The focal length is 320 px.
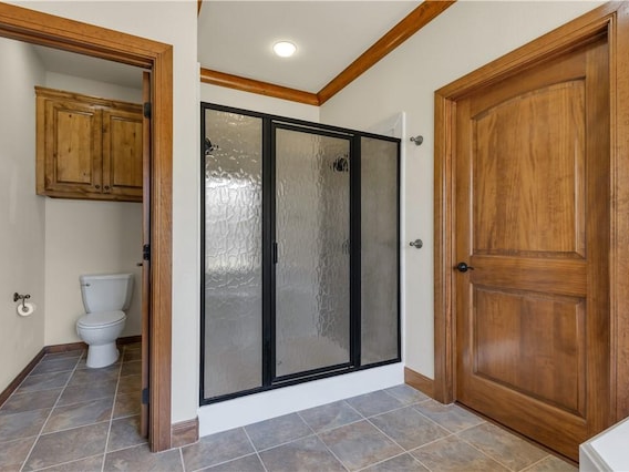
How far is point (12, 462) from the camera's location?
147 centimetres

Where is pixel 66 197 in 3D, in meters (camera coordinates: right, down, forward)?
(-2.25, -0.35, 2.89)

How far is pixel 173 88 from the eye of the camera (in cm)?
162

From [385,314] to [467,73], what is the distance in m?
1.63

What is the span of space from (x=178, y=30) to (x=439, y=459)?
2.47m

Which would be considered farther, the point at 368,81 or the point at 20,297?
the point at 368,81

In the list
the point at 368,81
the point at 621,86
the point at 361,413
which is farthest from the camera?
the point at 368,81

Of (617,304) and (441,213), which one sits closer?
(617,304)

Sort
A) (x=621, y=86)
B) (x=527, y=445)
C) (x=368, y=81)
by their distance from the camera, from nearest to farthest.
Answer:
(x=621, y=86), (x=527, y=445), (x=368, y=81)

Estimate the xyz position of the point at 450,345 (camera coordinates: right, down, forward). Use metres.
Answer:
(0.86, 0.69, 2.08)

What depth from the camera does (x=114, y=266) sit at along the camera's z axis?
10.4ft

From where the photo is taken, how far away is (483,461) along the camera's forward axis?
5.06 feet

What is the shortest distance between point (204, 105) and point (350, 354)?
5.87 feet

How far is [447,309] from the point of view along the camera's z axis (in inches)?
81.7

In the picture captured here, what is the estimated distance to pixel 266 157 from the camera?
1896mm

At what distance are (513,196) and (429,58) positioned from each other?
1.11 meters

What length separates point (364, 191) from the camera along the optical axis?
2.30 m

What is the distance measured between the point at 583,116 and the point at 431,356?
1.57 meters

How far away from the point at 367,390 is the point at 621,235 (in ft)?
5.38

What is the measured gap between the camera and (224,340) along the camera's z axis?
1794 mm

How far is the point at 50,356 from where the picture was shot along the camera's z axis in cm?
286

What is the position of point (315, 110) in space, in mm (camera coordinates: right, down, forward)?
(2, -1418, 3661)

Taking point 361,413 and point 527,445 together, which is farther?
point 361,413
